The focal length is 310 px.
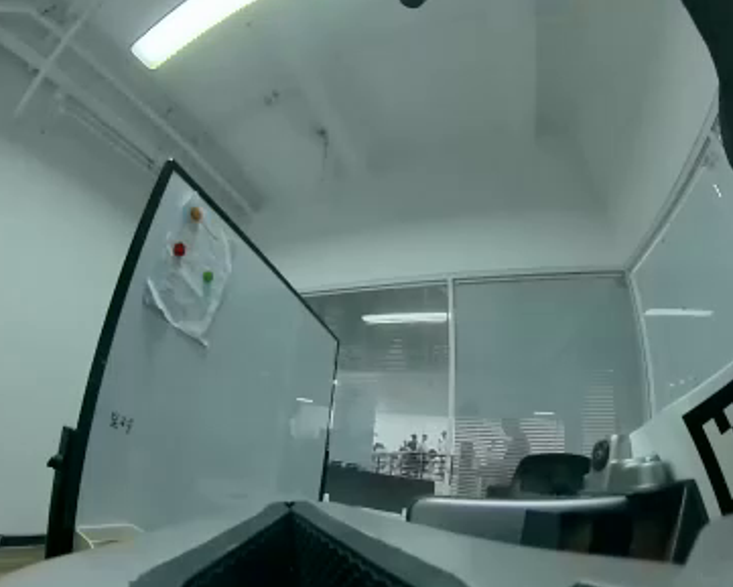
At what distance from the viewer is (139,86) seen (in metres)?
1.874

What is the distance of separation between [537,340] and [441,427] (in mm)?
833

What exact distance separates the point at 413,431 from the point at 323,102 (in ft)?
8.110

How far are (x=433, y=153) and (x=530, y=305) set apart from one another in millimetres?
1596

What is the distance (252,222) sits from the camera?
10.275 feet

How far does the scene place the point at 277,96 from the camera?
2.267 metres

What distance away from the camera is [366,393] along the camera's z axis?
2027mm

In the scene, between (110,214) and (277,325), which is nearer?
(277,325)

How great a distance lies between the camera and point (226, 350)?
2.277ft

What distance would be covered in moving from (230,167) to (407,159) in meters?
1.691

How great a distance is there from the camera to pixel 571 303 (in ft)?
6.492

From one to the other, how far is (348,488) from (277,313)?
145.8cm

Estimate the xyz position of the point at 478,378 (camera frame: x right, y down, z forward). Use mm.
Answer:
(723, 517, 1906)

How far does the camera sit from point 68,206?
1586 millimetres

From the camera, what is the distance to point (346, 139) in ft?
8.552

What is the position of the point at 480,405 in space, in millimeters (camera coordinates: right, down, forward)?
(730, 667, 1835)

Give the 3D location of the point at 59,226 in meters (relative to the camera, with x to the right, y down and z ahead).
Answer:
(-2.094, -0.600, 1.516)

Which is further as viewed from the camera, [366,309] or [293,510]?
[366,309]

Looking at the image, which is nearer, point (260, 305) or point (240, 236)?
point (240, 236)

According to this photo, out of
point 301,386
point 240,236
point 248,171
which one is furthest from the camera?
point 248,171

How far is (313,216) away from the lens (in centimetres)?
287.6

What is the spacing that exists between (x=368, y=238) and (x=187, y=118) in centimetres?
192.5

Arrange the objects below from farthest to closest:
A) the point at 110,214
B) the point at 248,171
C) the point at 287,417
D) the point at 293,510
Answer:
the point at 248,171, the point at 110,214, the point at 287,417, the point at 293,510
